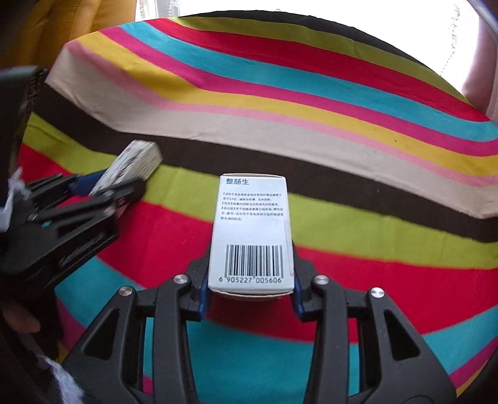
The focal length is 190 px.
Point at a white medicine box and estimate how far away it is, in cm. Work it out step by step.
Location: (252, 230)
Edge pixels: (212, 235), (291, 235)
Size in the image = 291 - 212 = 79 px
True size ~ 3.9 cm
Distance = focal length * true size / size in the image = 190 * 3.9 / 79 = 9.4 cm
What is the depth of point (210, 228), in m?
0.13
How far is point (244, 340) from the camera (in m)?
0.09
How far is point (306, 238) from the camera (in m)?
0.12
